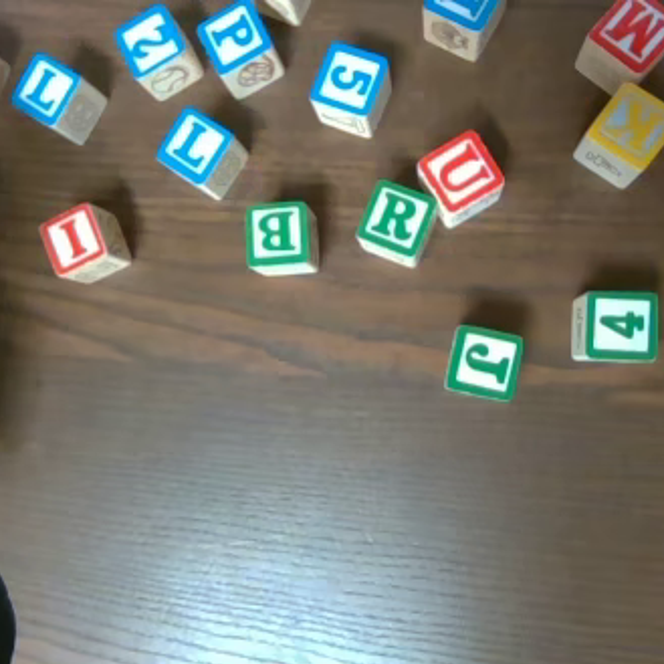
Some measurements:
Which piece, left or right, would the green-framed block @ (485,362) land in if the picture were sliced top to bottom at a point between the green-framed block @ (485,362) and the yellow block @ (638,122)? Left
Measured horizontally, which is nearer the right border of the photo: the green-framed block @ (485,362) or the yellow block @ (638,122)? The yellow block
